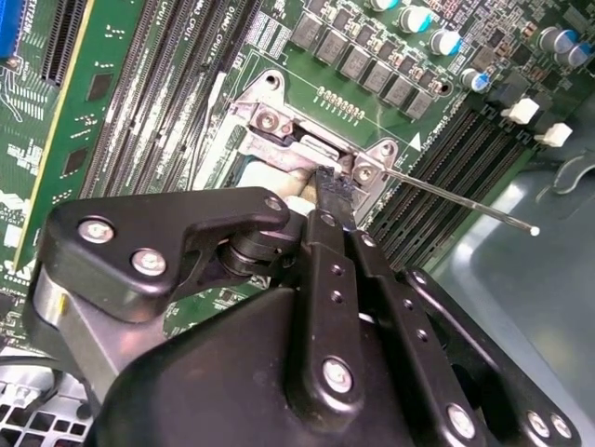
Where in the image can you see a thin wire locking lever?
(465, 199)

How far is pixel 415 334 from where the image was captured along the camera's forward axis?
0.083m

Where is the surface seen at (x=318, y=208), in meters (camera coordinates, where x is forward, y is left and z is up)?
(0.128, -0.008, 0.005)

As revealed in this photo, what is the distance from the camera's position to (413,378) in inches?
2.84

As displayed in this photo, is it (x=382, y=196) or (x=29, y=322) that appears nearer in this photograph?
(x=29, y=322)

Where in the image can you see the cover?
[280, 150]

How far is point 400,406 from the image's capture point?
0.071 m

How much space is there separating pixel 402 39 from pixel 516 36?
0.045m

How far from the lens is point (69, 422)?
23.8 cm

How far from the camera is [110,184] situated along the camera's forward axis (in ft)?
0.499

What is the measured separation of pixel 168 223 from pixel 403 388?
0.060 m

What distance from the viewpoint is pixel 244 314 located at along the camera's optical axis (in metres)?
0.074

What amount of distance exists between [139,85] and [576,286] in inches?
6.91

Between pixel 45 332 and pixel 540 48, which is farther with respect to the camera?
pixel 540 48

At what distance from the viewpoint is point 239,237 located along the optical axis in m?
0.108

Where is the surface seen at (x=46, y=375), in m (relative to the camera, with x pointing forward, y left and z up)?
(0.230, 0.157, -0.097)

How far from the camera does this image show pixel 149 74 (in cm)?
13.3

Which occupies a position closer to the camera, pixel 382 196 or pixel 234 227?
pixel 234 227

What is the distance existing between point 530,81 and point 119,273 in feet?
0.542
